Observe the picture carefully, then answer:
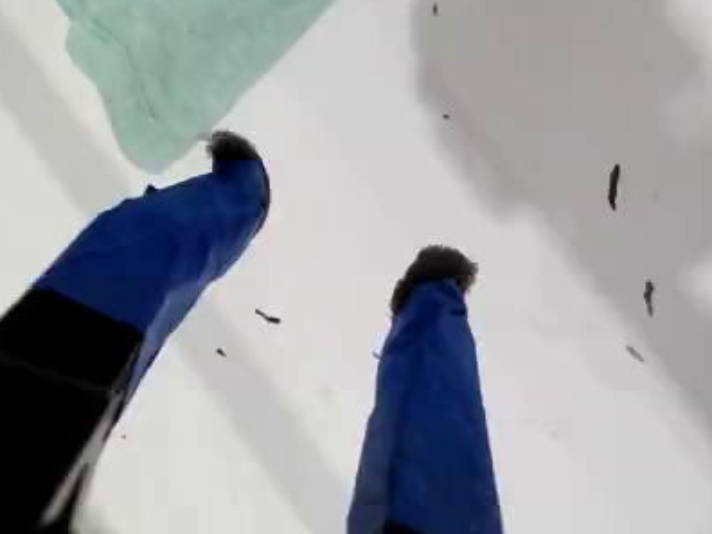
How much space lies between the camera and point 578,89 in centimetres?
22.2

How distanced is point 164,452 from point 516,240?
195mm

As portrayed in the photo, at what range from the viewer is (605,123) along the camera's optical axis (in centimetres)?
22.1

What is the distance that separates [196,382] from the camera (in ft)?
1.129

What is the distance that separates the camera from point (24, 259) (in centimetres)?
37.6

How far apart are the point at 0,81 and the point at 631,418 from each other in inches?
10.29

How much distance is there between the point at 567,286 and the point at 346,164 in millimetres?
77

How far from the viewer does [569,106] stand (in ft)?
0.738

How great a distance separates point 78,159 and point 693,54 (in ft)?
0.739

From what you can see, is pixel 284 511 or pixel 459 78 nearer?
pixel 459 78

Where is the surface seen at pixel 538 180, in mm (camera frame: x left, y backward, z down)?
(-49, -236, -23)

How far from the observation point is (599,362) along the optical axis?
243 mm

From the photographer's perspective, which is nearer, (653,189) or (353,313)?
(653,189)

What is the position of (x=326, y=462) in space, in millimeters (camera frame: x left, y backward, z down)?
(11, -317, 71)

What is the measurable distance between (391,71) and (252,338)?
0.116 meters

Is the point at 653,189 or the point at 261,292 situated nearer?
the point at 653,189

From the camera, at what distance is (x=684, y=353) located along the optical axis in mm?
228

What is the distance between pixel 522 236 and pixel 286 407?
0.393ft

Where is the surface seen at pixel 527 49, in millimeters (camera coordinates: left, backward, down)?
(-43, -226, -55)

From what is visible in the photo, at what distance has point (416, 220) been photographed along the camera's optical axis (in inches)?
10.37

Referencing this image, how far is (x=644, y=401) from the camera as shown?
23.9cm
